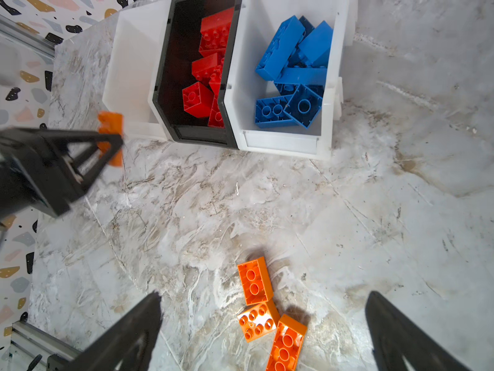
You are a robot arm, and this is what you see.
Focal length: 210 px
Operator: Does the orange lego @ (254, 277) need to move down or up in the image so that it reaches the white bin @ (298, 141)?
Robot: up
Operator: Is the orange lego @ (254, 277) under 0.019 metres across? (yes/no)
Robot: no
